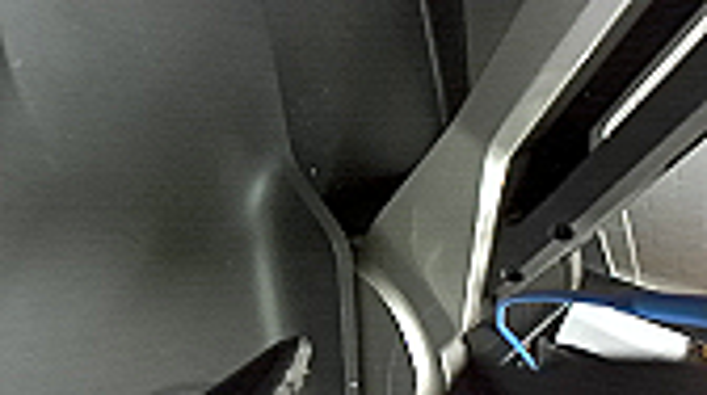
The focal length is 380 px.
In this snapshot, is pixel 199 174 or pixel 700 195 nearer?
pixel 199 174

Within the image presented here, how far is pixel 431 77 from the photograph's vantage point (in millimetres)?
356

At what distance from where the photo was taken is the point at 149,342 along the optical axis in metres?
0.197

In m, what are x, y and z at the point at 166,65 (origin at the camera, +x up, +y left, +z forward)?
(0.072, 0.092, 0.190)

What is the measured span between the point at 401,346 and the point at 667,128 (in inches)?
6.08

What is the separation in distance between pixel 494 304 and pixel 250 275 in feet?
0.451

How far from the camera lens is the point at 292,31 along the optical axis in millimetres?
267

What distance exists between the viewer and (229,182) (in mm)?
216

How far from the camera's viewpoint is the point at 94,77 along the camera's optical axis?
0.565 ft

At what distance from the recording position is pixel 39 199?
0.540 feet

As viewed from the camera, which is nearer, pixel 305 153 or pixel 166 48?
pixel 166 48

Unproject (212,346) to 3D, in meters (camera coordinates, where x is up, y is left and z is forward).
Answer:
(-0.080, 0.078, 0.217)

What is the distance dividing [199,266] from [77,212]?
0.064 m

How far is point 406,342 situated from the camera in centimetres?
20.6

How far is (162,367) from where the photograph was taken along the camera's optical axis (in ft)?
0.663

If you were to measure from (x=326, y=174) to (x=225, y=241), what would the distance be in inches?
3.93

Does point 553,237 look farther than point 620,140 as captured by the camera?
Yes
